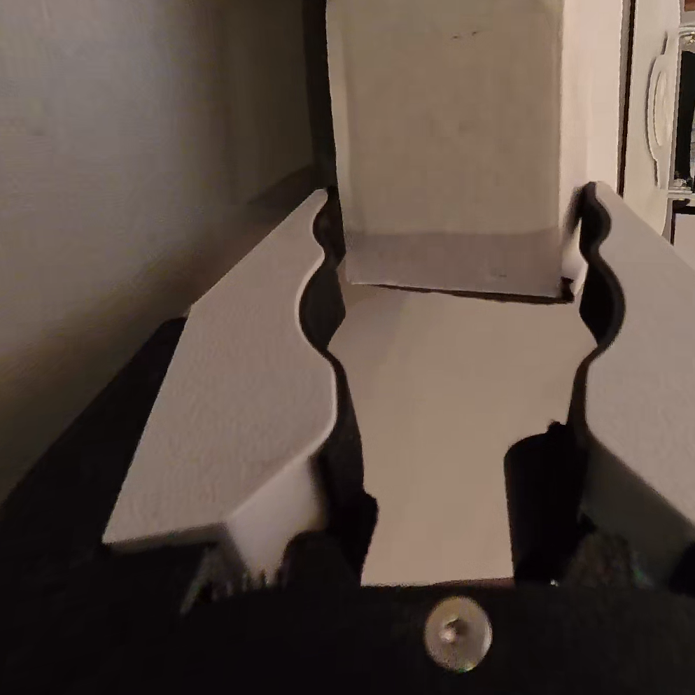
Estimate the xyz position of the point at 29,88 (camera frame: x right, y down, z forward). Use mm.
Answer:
(-51, -44, 99)

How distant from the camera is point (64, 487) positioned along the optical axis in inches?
3.04

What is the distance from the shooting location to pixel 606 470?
0.224 feet

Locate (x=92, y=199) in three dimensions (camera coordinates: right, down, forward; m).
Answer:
(-0.044, -0.028, 0.110)

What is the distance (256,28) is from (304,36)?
15 millimetres

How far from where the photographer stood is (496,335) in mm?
247

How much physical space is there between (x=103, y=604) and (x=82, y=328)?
6.2 centimetres

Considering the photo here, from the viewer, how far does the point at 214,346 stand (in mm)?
91

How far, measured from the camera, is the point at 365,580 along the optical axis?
0.203 m

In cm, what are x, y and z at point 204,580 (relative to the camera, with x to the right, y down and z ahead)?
(-1.3, 2.2, 6.7)

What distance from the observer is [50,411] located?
4.55 inches

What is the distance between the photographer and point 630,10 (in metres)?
0.326

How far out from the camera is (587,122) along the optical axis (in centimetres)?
12.6

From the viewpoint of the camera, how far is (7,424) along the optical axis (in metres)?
0.111
